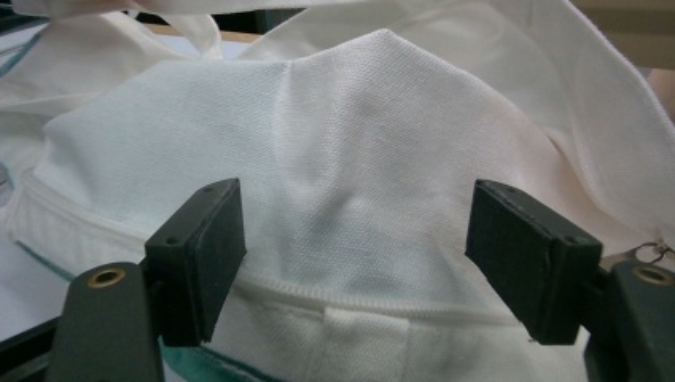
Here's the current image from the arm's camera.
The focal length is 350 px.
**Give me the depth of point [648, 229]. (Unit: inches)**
4.5 in

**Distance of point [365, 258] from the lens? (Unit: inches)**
3.8 in

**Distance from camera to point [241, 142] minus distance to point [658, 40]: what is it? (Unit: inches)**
-42.9 in

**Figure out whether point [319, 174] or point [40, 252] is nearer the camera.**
point [319, 174]

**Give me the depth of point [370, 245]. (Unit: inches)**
3.9 in

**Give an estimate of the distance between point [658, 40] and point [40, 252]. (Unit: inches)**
68.2 in

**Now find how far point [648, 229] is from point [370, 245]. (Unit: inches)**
3.8 in

